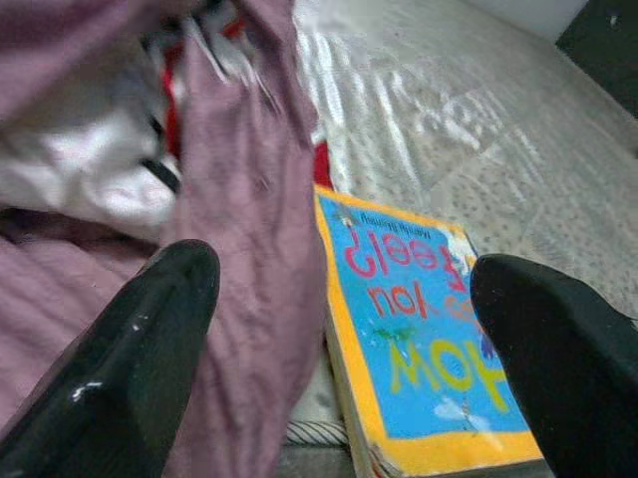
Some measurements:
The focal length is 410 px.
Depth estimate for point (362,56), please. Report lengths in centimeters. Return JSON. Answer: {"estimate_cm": 57.4}
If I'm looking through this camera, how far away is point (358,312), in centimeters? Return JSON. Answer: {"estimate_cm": 23.2}
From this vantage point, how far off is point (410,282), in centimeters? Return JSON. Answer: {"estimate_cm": 27.6}
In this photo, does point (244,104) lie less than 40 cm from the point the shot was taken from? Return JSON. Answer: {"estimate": true}
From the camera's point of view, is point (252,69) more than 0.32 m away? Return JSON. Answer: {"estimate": false}
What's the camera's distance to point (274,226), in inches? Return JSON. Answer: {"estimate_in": 7.0}
